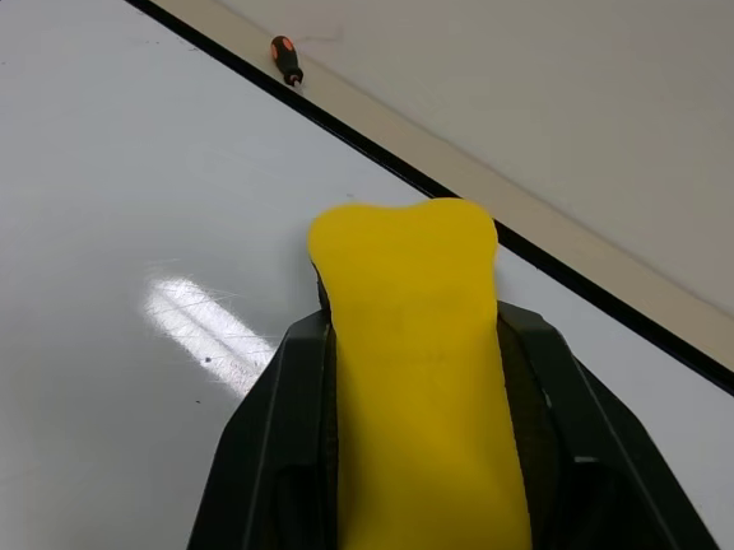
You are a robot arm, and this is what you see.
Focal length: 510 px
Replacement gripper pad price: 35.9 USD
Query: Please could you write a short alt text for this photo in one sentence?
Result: A yellow object between black gripper jaws over a glossy white surface, with a small black and orange tool in the background.
Query: Depth check: which is nearer the camera, the point at <339, 122> or the point at <380, 428>? Return JSON.
Result: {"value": "point at <380, 428>"}
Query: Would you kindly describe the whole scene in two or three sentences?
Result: A smooth yellow object sits between two black gripper jaws above a shiny, lightly scratched white surface. A black strip runs diagonally along the edge of the surface, with a beige band and a pale area beyond it. Near the top, a small tool with a black and orange handle, which looks like a screwdriver, lies by the edge.
Query: Say whether the point at <396, 467> sits closer to the lens than the point at <580, 324> does. Return JSON.
Result: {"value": true}
Query: Find the distance between the spot at <418, 394> and the camera. Report lengths in centimetres. Return JSON.
Result: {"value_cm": 8.2}
Query: How far does the spot at <418, 394> sit from the point at <396, 467> in centimetres? Return JSON.
Result: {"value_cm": 1.2}
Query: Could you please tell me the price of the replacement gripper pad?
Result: The replacement gripper pad costs 35.9 USD.
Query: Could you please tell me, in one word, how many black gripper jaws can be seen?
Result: Two
